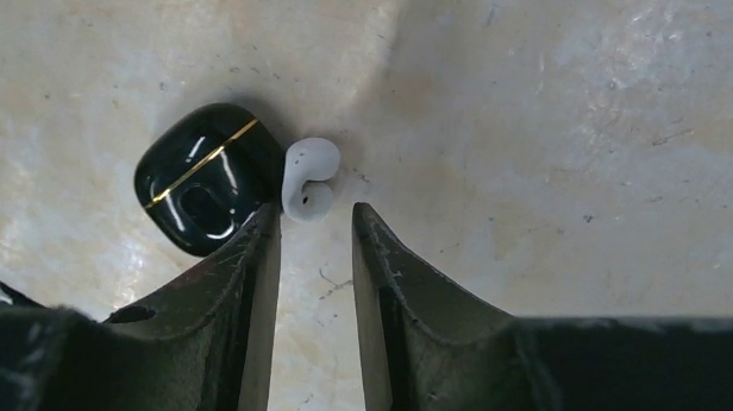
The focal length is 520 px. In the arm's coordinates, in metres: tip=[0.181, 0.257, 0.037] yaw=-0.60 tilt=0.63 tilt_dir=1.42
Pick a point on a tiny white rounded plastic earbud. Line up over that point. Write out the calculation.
Tiny white rounded plastic earbud: at (313, 155)
Spot straight below the gripper: (332, 190)
Offset right in the image ~ -0.005 m
Offset up in the image ~ 0.012 m
Image right, in the arm's axes = (cos(yaw), sin(yaw)) = (cos(-0.60), sin(-0.60)) = (0.825, -0.565)
Image up, in the arm's axes = (-sin(yaw), cos(yaw)) = (0.565, 0.825)
Move = offset right * image right + offset up * image up = -0.005 * (0.825, -0.565) + 0.012 * (0.565, 0.825) = (0.003, 0.013) m
New position = tip + move = (0.181, 0.257) + (0.003, 0.013) = (0.184, 0.270) m
Distance to move = sqrt(0.003**2 + 0.013**2) = 0.013 m
Lined up already (within 0.02 m)? 0.013 < 0.02, so yes
